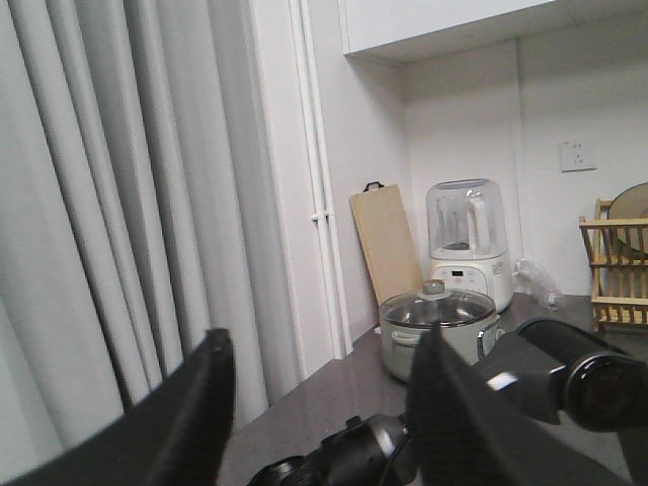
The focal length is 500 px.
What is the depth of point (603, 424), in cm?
33.2
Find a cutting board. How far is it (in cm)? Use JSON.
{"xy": [385, 244], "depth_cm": 134.7}
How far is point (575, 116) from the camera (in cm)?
132.9
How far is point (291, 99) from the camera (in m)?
1.094
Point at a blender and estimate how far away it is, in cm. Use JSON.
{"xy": [468, 238], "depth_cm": 134.1}
